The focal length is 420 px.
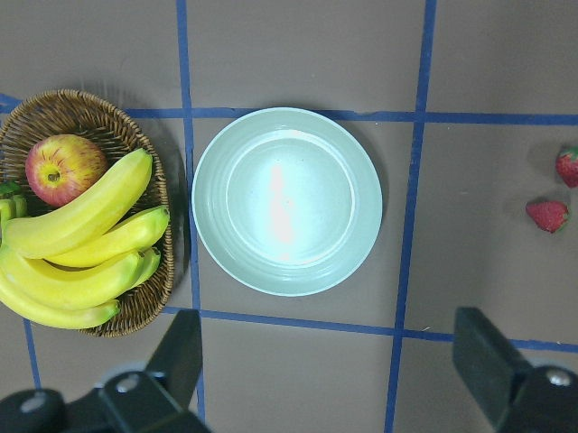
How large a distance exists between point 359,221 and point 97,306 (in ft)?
0.96

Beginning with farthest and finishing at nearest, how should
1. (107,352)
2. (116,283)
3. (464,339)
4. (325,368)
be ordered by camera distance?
(107,352) > (325,368) > (116,283) > (464,339)

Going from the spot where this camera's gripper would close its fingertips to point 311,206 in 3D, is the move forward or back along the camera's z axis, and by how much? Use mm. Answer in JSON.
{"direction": "forward", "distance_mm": 286}

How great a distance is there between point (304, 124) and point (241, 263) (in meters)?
0.17

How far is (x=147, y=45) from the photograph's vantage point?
0.44 m

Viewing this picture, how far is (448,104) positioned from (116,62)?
34.4 cm

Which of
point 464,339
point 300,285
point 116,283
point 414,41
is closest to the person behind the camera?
point 464,339

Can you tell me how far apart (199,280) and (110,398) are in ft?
1.36

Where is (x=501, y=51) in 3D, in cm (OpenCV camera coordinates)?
(18.8, -15.0, 38.5)

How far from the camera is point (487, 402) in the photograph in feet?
0.39

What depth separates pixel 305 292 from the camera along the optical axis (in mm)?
450

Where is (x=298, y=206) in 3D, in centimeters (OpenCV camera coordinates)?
(0.3, -1.0, 44.8)

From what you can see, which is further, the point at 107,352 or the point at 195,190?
the point at 107,352

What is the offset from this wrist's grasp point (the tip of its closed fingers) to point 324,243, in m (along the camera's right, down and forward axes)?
(0.019, -0.009, 0.293)

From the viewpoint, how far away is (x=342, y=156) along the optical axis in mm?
420

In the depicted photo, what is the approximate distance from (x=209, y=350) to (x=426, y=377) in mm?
262

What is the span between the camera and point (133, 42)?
0.44 meters

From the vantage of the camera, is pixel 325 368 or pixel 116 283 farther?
pixel 325 368

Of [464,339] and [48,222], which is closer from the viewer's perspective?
[464,339]

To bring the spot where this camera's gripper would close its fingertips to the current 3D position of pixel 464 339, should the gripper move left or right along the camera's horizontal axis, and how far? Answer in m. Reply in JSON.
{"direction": "right", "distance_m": 0.042}

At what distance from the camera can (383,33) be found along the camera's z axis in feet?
1.30

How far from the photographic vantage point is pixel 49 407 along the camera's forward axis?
0.09 meters

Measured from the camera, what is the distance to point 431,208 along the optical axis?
0.43 m

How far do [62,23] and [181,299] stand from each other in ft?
1.08

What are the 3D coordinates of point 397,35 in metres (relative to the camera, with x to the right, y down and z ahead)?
(0.095, -0.169, 0.396)

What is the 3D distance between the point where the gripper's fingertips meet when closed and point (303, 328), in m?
0.35

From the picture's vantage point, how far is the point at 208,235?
0.46 meters
